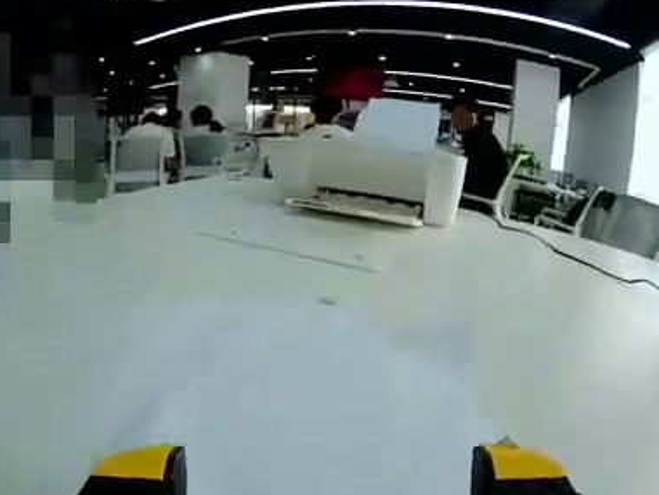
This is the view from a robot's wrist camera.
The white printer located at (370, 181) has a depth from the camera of 0.762m.
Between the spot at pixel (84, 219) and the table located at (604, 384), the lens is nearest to the table located at (604, 384).
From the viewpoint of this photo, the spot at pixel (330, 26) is 4.682m away.
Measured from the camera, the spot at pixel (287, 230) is 0.593m away.
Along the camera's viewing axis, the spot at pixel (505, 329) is 0.324m out.
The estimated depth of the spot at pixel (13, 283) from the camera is 0.332m.
